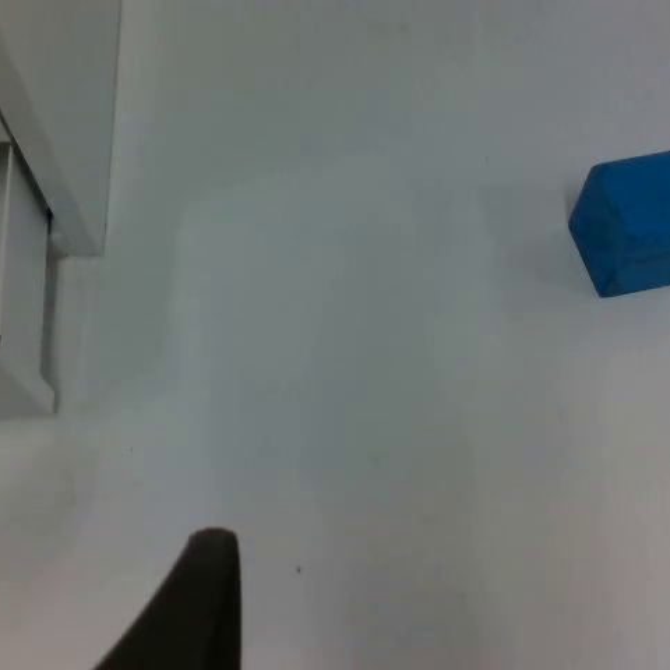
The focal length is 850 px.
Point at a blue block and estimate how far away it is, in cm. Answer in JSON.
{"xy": [648, 222], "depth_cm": 40.1}
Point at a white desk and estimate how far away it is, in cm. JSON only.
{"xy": [390, 351], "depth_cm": 43.7}
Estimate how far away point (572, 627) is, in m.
0.37
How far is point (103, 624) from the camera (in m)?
0.39
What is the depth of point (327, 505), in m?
0.40
